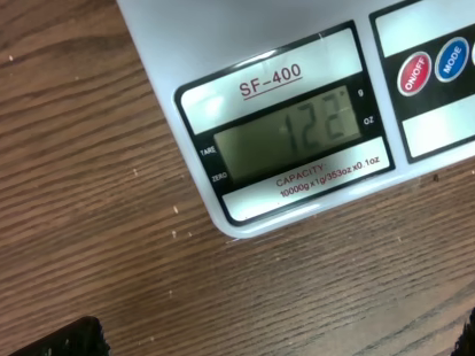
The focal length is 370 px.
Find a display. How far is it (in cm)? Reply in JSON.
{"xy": [269, 144], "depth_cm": 13.9}
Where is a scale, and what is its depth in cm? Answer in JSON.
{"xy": [329, 97], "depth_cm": 13.5}
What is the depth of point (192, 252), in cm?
16.4
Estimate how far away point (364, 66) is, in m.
0.133
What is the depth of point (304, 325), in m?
0.172
